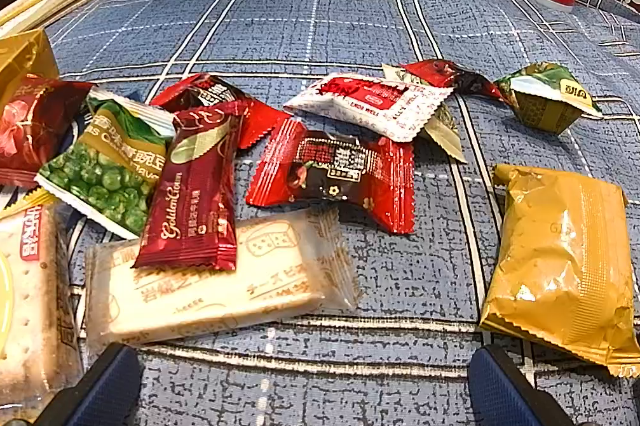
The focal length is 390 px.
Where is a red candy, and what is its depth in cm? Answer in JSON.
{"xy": [301, 165], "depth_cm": 13.8}
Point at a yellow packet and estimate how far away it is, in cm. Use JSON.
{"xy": [559, 289], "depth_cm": 10.4}
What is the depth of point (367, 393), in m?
0.11
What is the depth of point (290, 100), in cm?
18.0
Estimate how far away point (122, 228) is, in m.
0.13
